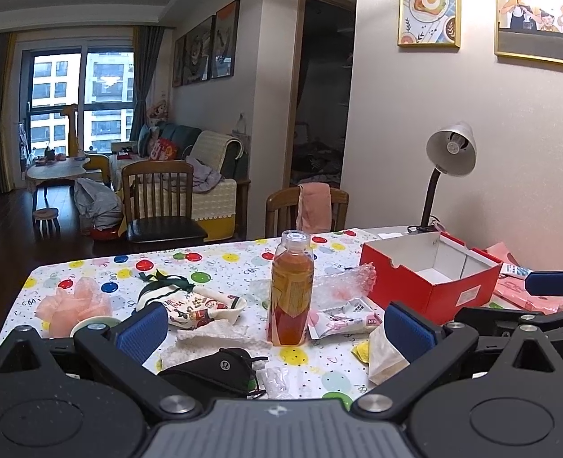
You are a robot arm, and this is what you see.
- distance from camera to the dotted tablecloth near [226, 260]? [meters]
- 0.81 meters
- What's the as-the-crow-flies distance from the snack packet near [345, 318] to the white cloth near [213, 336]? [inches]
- 10 inches
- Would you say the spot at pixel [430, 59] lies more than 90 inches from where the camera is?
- no
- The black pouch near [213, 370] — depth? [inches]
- 15 inches
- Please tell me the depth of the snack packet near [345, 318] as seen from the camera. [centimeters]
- 58 centimeters
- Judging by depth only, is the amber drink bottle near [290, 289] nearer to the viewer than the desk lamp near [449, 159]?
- yes
